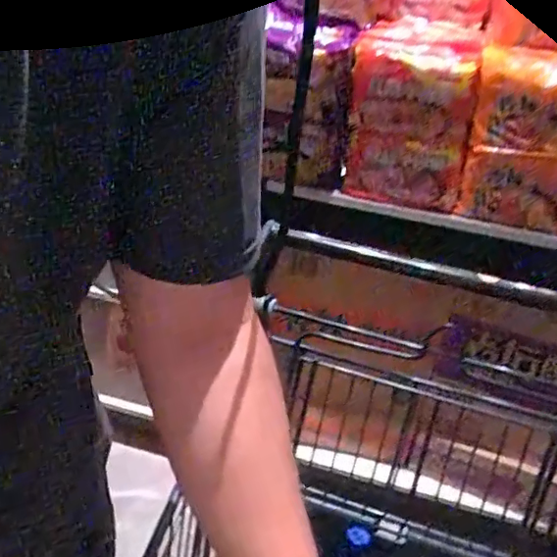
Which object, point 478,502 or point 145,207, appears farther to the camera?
point 478,502

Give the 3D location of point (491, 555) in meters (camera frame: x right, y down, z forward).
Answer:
(0.247, 0.321, 0.661)

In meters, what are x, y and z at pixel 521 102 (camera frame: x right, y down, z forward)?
(0.395, -0.286, 0.929)

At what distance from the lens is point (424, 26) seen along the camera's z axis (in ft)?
4.19

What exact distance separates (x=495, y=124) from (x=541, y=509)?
59.0 cm

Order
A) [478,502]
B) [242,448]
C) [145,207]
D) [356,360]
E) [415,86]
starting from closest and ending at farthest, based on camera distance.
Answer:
[242,448] < [145,207] < [356,360] < [478,502] < [415,86]

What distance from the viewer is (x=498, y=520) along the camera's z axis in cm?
77.9

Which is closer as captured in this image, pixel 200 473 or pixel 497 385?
pixel 200 473

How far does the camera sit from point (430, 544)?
0.68 meters

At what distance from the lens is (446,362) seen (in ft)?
2.59

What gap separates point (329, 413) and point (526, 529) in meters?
0.30

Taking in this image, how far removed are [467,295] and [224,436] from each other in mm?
484

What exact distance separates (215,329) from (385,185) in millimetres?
730

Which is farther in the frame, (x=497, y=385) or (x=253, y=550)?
(x=497, y=385)

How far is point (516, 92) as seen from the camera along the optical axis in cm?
94.7

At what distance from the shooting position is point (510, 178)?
101.0cm

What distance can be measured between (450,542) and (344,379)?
0.22 meters

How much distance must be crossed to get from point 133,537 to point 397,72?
2.613ft

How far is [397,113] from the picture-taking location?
38.11 inches

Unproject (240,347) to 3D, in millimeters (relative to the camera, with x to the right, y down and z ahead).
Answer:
(-25, 46, 377)

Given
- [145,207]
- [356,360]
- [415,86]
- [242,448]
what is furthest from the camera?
[415,86]

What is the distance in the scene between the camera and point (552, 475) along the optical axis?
66.5 centimetres

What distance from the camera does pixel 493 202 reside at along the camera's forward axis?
105.5cm
